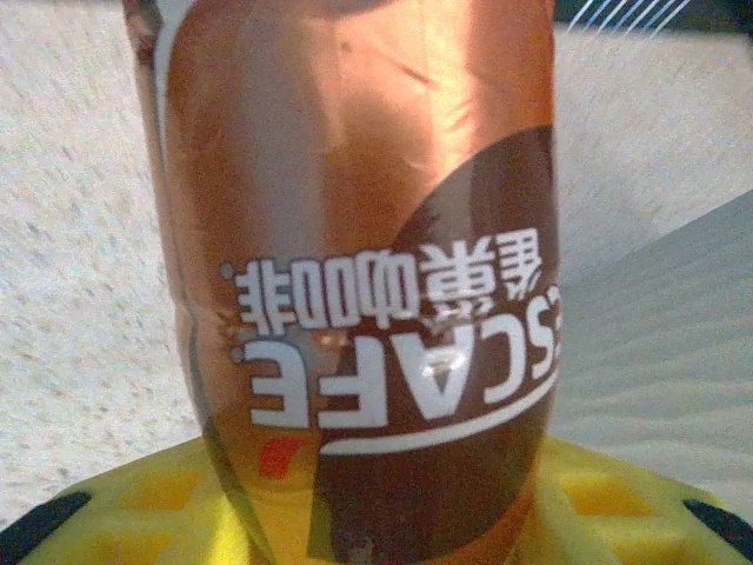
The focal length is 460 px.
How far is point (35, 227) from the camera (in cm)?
22.7
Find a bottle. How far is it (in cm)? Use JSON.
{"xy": [351, 150], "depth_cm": 5.4}
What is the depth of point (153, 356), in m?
0.23
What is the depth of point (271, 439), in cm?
5.9
